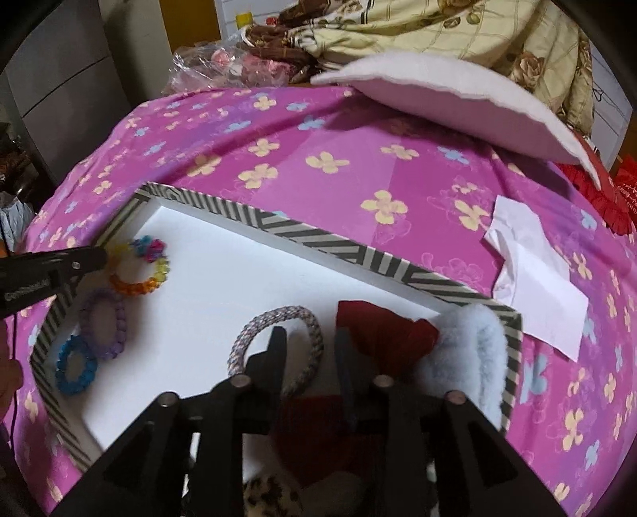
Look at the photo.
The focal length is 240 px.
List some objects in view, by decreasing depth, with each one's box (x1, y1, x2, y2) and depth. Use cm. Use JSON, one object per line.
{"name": "rainbow beaded bracelet", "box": [107, 236, 170, 296], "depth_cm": 18.7}
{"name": "white box with striped rim", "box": [31, 183, 522, 470], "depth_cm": 17.6}
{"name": "braided rope ring", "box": [228, 306, 324, 398], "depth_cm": 13.8}
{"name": "red fabric item", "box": [272, 301, 439, 487], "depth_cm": 10.0}
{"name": "light blue fluffy cloth", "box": [412, 304, 508, 430], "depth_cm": 8.7}

